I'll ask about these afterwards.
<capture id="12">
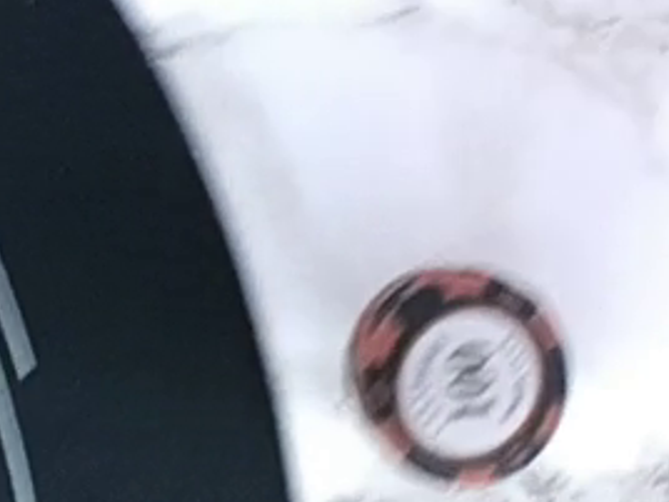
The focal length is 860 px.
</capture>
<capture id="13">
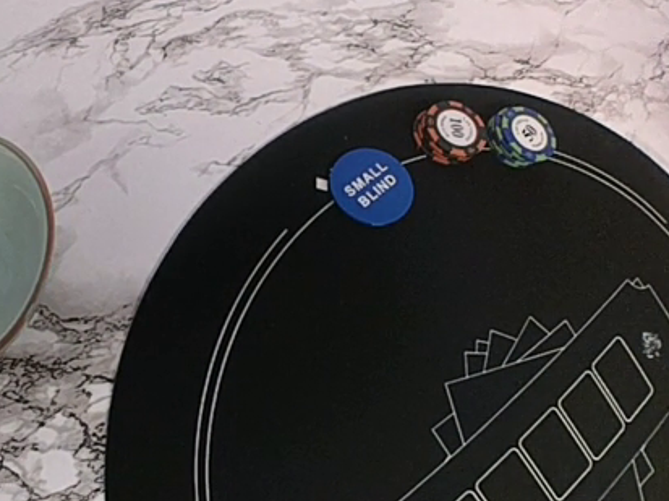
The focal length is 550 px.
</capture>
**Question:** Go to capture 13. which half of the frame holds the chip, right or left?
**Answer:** right

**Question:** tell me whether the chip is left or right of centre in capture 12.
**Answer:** right

